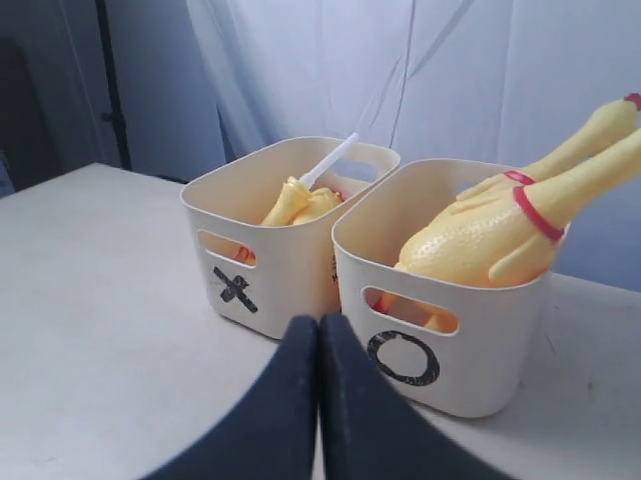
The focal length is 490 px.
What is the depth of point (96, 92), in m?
1.30
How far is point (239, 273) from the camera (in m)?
0.50
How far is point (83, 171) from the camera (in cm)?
102.1
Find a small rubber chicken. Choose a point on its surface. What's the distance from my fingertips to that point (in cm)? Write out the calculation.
Where the fingertips would meet: at (316, 349), depth: about 12.0 cm
Small rubber chicken: at (497, 239), depth: about 36.0 cm
Ahead = object depth - fingertip depth = 36.0 - 12.0 = 24.0 cm
Right of the fingertips: about 13.0 cm
Down from the fingertips: about -1.7 cm
Total distance = sqrt(ahead^2 + right^2 + down^2) = sqrt(24.0^2 + 13.0^2 + (-1.7)^2) = 27.3 cm
